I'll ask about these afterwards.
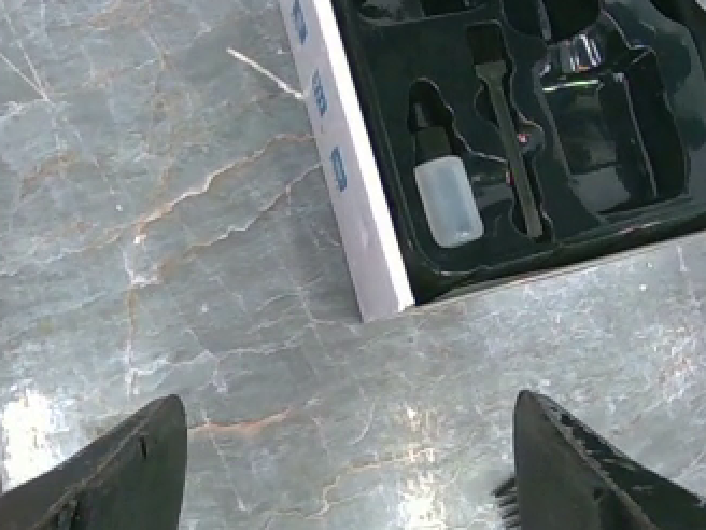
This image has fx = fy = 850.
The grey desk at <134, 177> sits 13.1 inches from the camera.
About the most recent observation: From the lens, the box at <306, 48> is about 12.8 inches away.
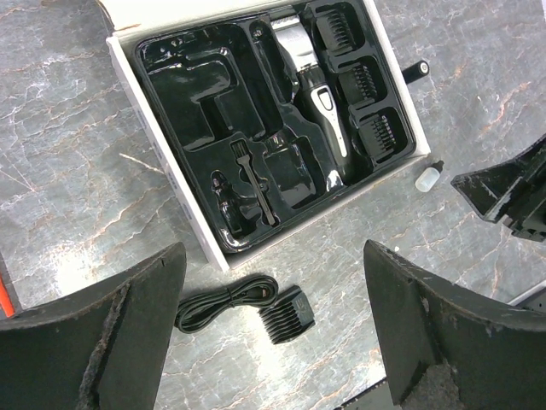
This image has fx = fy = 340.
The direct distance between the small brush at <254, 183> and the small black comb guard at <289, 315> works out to 5.9 inches.
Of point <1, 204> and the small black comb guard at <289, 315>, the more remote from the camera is the small black comb guard at <289, 315>.
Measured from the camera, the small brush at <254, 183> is 11.9 inches away.
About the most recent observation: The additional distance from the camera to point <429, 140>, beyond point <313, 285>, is 3.4 inches.
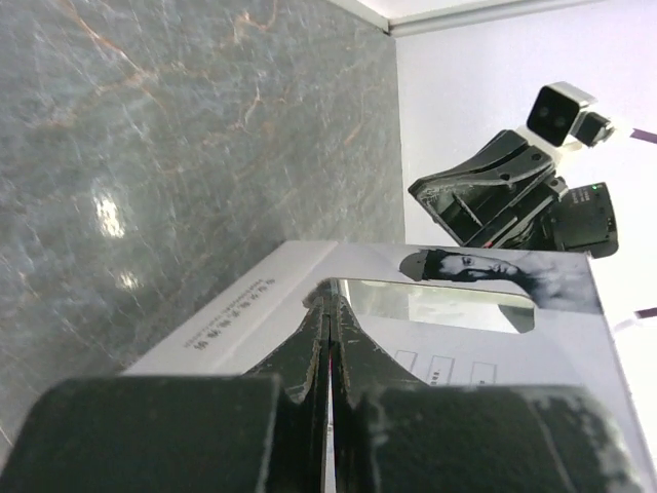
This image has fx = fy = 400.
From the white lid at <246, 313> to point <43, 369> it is 4.8 inches.
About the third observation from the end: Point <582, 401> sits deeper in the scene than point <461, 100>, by 2.0 inches.
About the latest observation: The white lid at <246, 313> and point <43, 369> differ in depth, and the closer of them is point <43, 369>.
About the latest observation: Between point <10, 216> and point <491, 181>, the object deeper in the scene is point <491, 181>.
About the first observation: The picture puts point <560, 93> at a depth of 13.5 inches.
